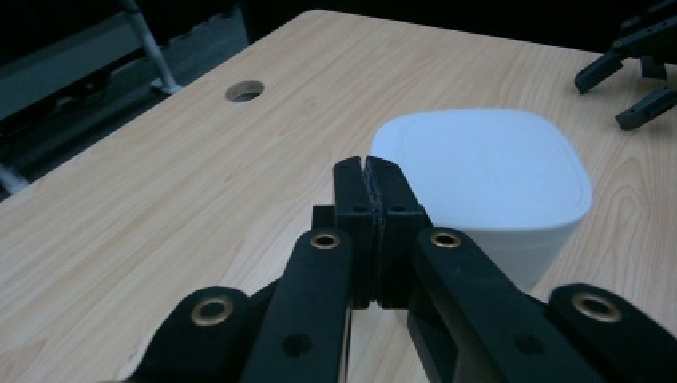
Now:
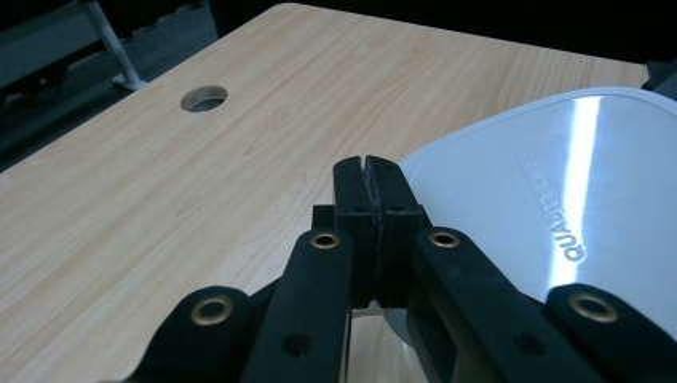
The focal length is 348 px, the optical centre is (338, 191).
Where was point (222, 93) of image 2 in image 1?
[259, 87]
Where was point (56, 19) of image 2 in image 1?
[105, 29]
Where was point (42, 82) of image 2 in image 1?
[89, 86]
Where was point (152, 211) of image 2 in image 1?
[206, 178]
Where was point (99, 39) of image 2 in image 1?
[141, 46]
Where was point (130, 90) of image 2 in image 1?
[166, 93]
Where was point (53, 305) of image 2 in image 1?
[134, 244]
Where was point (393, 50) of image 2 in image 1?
[409, 49]
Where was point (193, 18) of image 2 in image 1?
[225, 26]
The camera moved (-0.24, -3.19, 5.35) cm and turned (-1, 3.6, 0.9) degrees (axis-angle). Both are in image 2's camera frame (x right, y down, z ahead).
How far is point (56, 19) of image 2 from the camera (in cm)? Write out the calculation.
Same point in image 1: (105, 29)
Lens distortion: small
Without the rotation = (105, 29) rotated by (1, -3.6, -0.9) degrees = (67, 18)
Parallax in x = 67 - 56 = 11 px
Pixels from centre = 67 - 338 = -271 px
Depth = (focal length * move right - pixels from centre * move ahead) / parallax = (348 * (-0.24) - (-271) * 5.35) / 11 = (-83.52 - (-1449.85)) / 11 = 1366.33 / 11 = 124.2 cm
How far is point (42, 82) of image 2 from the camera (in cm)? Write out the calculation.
Same point in image 1: (89, 86)
Lens distortion: small
Without the rotation = (89, 86) rotated by (1, -3.6, -0.9) degrees = (51, 78)
Parallax in x = 51 - 42 = 9 px, too small to triangulate
Depth by eye ≈ 162.4 cm
